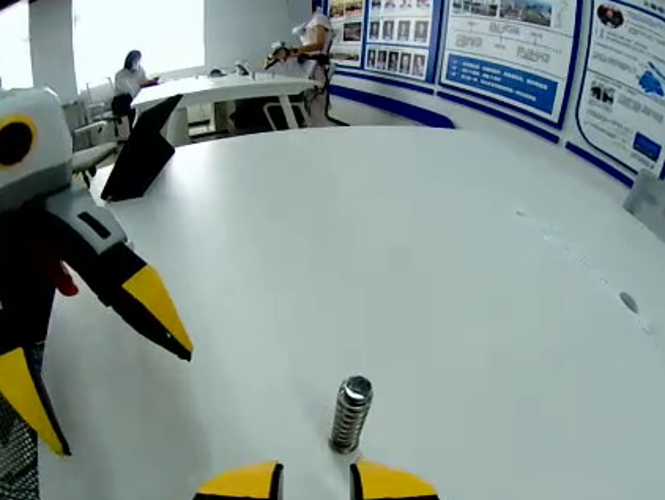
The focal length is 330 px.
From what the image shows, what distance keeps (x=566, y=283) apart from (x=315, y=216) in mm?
302

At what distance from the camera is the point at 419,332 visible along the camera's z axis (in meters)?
0.24

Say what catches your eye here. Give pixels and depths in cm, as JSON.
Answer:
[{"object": "spring", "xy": [347, 423], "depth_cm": 13.8}]

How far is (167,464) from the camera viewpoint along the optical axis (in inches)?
5.37

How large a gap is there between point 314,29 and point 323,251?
8.339 ft

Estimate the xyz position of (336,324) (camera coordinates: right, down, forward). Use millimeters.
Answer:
(3, 54, 238)

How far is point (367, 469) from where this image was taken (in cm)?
9.0

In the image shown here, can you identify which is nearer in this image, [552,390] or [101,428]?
[101,428]

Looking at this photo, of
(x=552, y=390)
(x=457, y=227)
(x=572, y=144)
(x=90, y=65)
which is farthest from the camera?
(x=90, y=65)

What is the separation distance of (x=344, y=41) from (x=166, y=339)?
4396 mm

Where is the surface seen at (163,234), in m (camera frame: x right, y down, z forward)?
(-0.184, -0.023, 0.332)

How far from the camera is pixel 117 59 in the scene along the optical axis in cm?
302.1

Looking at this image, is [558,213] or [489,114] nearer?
[558,213]

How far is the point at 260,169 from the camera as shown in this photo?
0.50 m

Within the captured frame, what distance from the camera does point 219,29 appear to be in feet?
11.39

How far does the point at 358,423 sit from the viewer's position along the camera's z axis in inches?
5.43

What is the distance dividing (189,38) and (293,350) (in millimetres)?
4606

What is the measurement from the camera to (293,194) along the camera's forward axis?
0.42m
